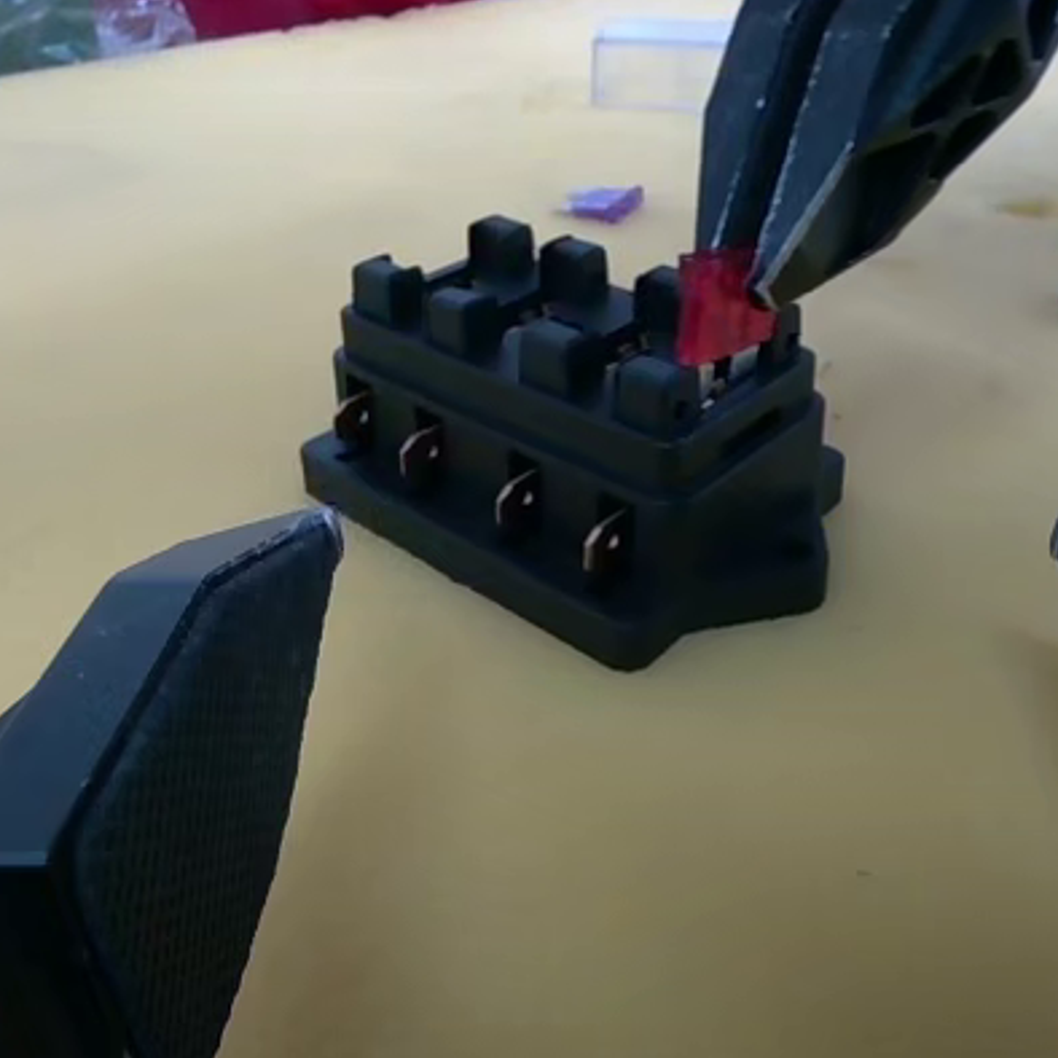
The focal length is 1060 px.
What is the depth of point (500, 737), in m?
0.119
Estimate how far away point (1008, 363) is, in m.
0.199
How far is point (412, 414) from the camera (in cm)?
14.9
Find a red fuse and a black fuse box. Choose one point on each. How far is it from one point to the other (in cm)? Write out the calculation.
Red fuse: pixel (720, 323), depth ~ 12.5 cm
Black fuse box: pixel (618, 492), depth ~ 12.9 cm
Offset across the image ~ 2.3 cm
Depth offset = 12.9 - 12.5 = 0.4 cm
Distance = sqrt(offset across the image**2 + depth offset**2) = sqrt(2.3**2 + 0.4**2) = 2.3 cm
